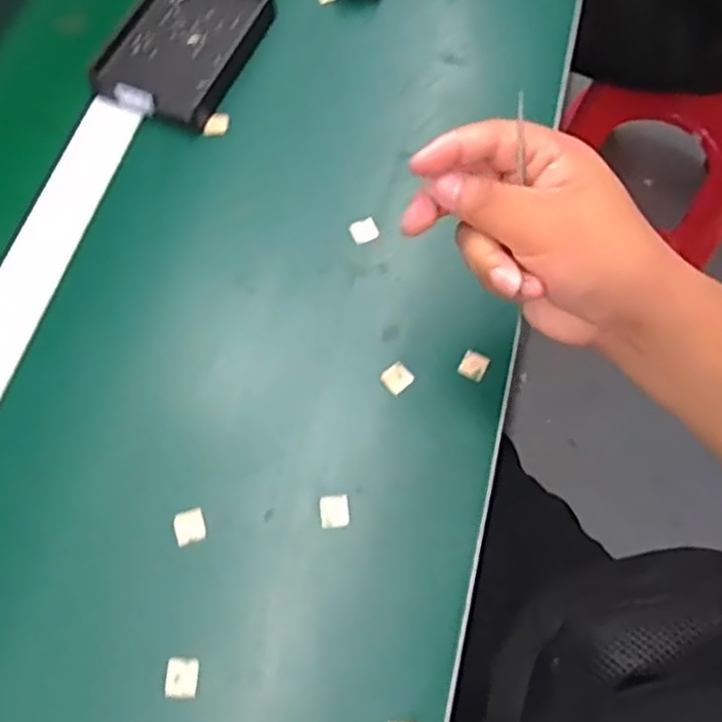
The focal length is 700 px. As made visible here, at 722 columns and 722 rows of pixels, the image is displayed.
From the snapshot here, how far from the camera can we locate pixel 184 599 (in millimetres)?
380

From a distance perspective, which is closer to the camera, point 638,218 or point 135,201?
point 638,218

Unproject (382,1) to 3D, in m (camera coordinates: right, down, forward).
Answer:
(0.018, -0.302, 0.587)

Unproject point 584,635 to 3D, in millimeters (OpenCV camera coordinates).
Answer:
(136, 167, 426)

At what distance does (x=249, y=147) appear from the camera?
51.8cm

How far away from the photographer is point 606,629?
42.2cm

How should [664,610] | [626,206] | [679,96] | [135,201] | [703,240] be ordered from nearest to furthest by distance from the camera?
[626,206] → [664,610] → [135,201] → [679,96] → [703,240]

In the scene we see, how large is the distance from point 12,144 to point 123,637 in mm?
392

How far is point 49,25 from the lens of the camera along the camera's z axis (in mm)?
547

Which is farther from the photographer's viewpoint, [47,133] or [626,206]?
[47,133]

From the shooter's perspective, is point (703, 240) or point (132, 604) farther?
point (703, 240)

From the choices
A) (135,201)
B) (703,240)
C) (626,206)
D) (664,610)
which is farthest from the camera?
(703,240)

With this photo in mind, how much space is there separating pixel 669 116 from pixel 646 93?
5.1cm

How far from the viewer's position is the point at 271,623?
37.8 centimetres

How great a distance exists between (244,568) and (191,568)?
0.029m

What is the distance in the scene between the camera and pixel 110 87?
51.0 centimetres

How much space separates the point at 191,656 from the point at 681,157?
1327 mm

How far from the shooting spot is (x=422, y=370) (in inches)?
17.34

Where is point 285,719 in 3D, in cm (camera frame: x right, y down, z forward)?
(-3.9, 18.5, 36.0)

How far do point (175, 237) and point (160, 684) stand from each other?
0.922ft

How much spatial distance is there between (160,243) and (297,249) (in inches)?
3.69

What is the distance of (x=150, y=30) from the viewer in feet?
1.754

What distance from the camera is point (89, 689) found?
360mm
